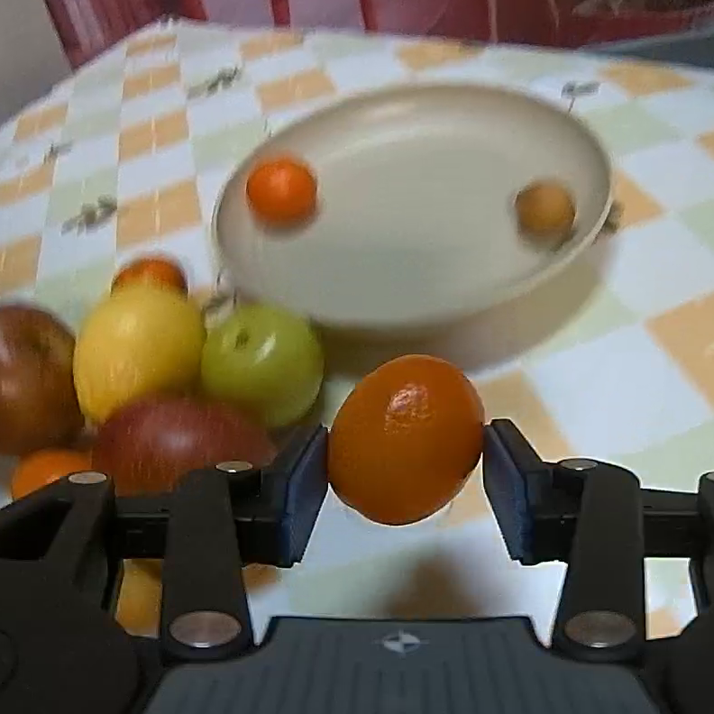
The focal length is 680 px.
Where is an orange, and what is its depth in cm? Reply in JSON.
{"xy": [407, 438], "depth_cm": 13.7}
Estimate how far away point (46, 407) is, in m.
0.239
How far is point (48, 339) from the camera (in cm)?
25.4
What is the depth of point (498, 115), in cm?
37.7
